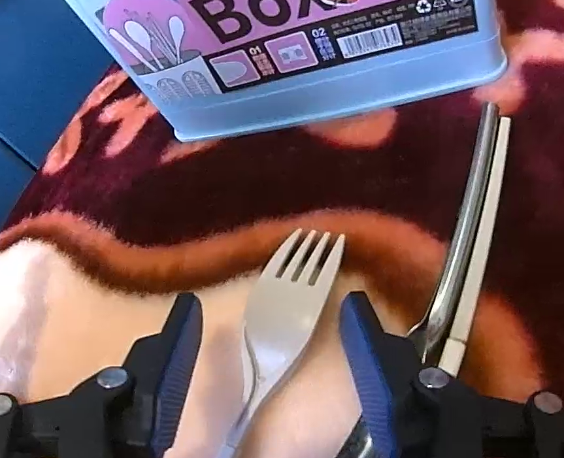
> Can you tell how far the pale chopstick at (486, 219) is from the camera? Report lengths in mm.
116
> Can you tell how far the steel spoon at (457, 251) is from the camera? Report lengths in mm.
115
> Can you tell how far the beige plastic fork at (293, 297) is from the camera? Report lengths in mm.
126
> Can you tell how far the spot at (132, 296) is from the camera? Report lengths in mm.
167
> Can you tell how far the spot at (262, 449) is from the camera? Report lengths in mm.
110
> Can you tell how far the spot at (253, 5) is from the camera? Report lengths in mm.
139
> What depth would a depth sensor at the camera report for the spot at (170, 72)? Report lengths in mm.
179
